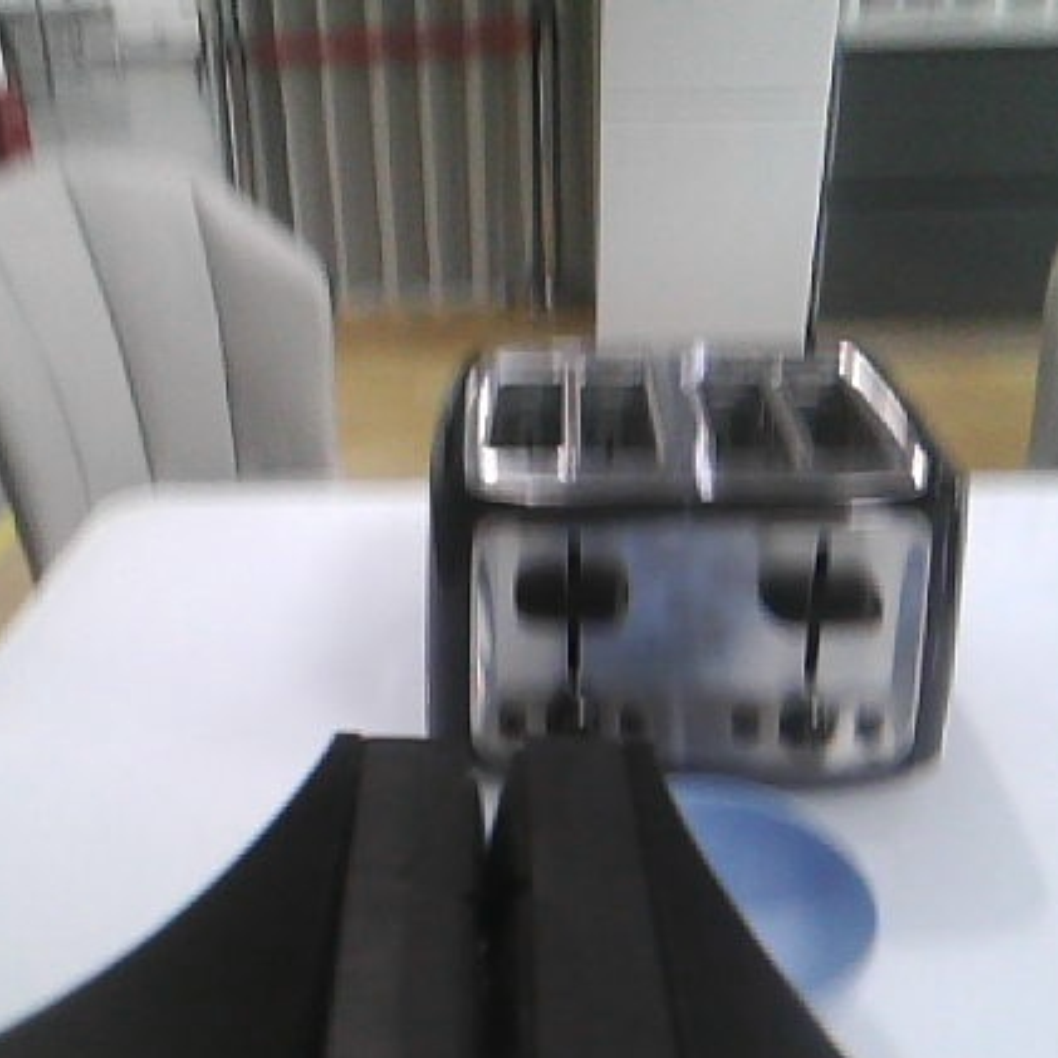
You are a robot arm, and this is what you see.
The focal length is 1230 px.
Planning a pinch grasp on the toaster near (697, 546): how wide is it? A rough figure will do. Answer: 25 cm
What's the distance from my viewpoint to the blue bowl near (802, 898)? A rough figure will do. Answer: 54 cm
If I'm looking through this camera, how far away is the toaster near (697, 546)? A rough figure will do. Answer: 57 cm
